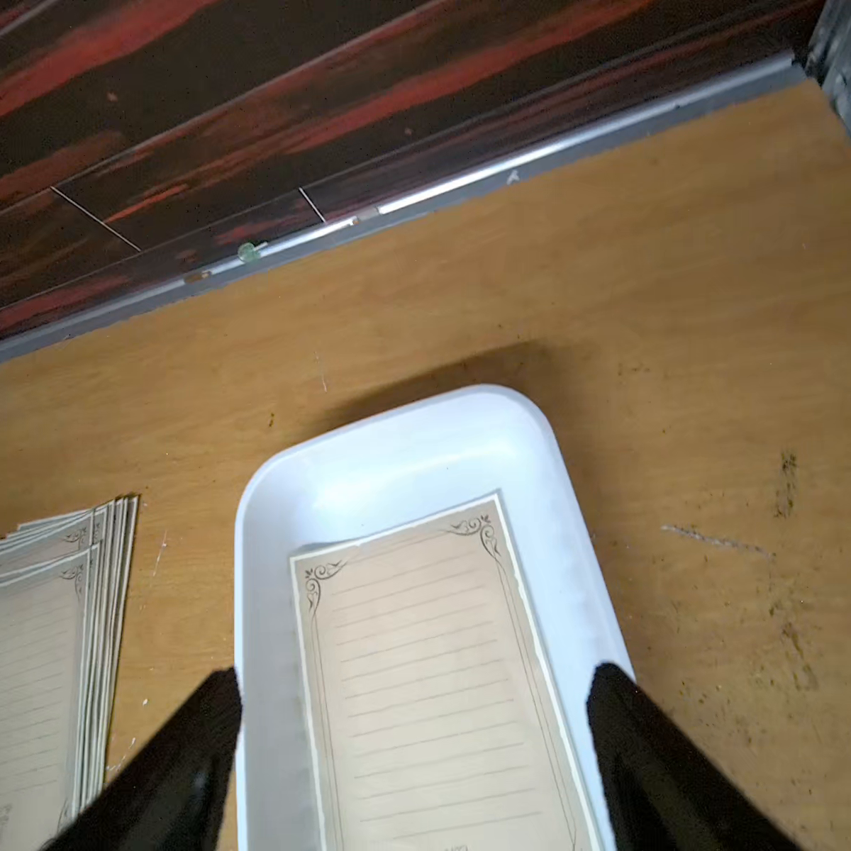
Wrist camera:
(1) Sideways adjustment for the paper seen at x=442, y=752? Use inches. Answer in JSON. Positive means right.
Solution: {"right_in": 1.0}
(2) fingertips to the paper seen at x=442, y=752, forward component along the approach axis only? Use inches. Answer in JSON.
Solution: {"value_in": 5.4}
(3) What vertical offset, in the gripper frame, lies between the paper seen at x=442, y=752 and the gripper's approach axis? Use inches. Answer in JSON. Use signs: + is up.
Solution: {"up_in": -9.8}
